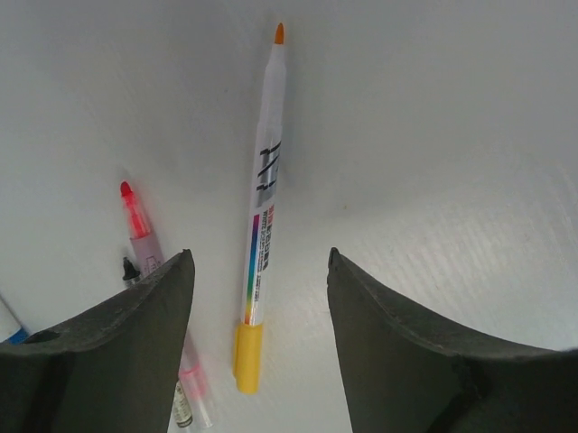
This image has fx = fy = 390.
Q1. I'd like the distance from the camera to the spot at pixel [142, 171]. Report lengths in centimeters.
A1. roughly 17 cm

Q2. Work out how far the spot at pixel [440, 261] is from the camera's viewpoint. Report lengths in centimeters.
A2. roughly 17 cm

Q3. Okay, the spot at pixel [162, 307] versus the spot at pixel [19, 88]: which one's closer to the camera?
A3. the spot at pixel [162, 307]

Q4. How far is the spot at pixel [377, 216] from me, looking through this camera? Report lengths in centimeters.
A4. roughly 17 cm

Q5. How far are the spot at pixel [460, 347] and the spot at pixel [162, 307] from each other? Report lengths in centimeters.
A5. roughly 7 cm

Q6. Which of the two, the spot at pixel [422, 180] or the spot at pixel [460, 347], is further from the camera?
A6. the spot at pixel [422, 180]

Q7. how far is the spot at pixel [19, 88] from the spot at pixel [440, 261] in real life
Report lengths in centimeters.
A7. roughly 20 cm

